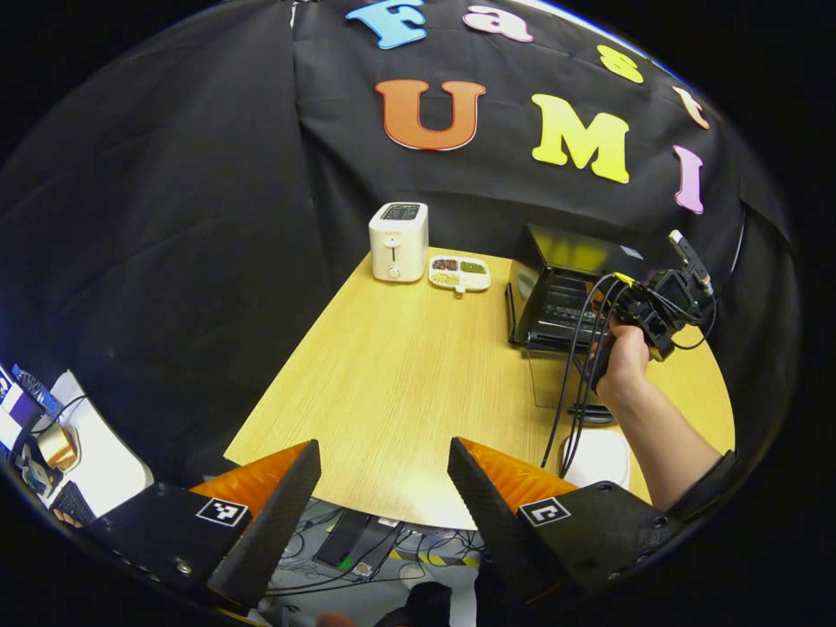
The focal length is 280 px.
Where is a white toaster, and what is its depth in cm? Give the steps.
Position in the image: (398, 225)
Edge pixels: (370, 242), (427, 242)
Size in pixels = 427 - 370 = 57 px
True size ≈ 12.8 cm
Depth = focal length * true size / size in pixels = 280 * 12.8 / 57 = 62.9 cm
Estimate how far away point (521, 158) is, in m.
0.664
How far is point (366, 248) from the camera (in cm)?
98.0
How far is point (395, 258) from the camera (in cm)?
62.9
